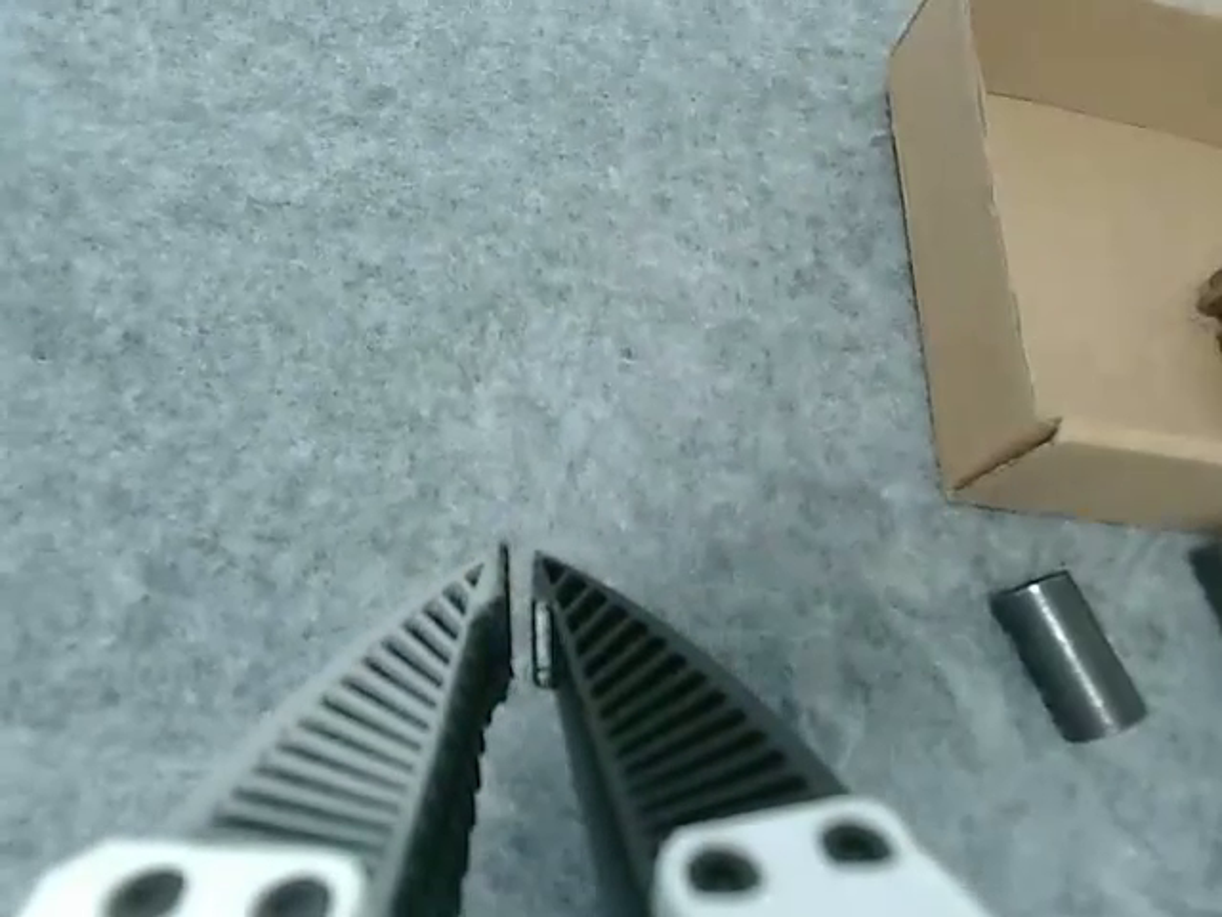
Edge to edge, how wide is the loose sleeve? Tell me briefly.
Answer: Around 17 millimeters, I'd say.
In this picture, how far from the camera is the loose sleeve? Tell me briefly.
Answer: Somewhere near 181 millimeters.
